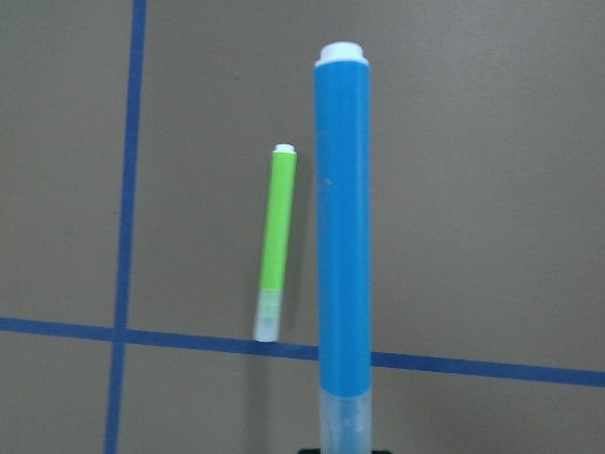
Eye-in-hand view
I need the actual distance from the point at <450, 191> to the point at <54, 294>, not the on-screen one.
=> 29.3 cm.
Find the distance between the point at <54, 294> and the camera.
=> 35.4 cm.
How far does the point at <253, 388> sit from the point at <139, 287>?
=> 10.8 cm.
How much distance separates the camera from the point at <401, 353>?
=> 32.6 cm.
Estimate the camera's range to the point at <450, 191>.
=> 31.8 cm.
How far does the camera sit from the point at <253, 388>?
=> 33.8 cm.
